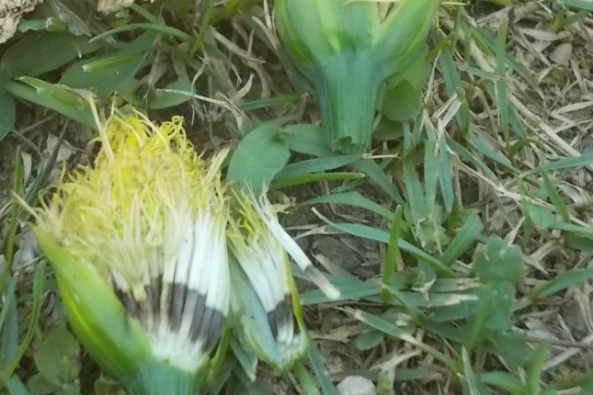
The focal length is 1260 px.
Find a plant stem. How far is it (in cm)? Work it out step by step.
Pixel: (348, 98)
Edges: (347, 152), (349, 50)
Apparent span = √((349 − 347)² + (152 − 50)²) = 102 px
Physical span ≈ 1.3 cm
Distance from the camera = focal length × physical span / apparent span = 1260 × 1.3 / 102 = 16.1 cm
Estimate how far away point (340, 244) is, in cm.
16.6
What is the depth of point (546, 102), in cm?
18.2
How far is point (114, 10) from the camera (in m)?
0.17
